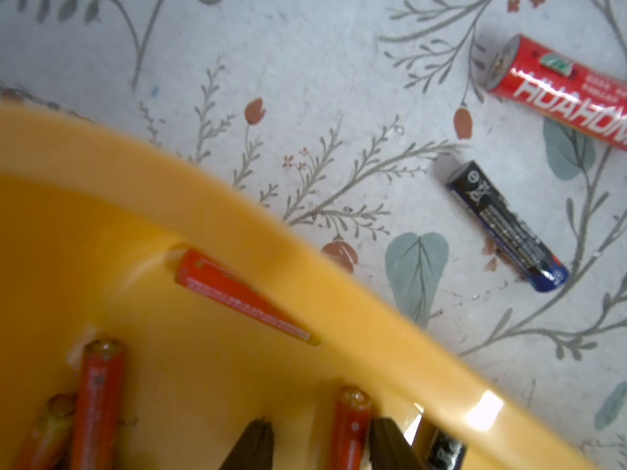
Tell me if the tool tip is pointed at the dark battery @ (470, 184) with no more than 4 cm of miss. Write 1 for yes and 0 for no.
0

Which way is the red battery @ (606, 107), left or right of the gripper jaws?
right

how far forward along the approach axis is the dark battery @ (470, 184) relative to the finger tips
2.4 cm

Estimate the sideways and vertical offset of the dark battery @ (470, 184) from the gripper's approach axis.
4.0 cm to the right, 6.7 cm up

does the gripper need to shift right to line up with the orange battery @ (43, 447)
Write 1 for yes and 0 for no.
0

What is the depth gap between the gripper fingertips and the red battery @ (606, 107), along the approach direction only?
3.0 cm

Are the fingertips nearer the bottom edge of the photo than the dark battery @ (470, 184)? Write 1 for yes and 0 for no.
1

